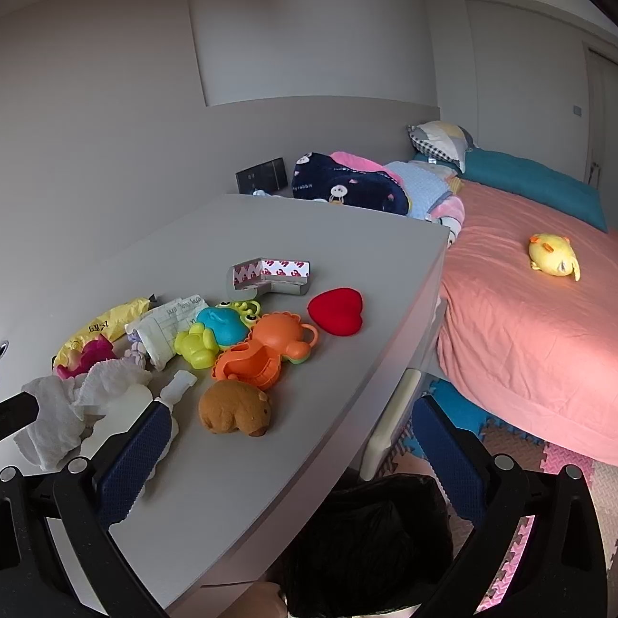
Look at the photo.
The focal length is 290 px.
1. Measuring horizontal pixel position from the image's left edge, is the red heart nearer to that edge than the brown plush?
No
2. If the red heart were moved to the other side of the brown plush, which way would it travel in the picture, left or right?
Left
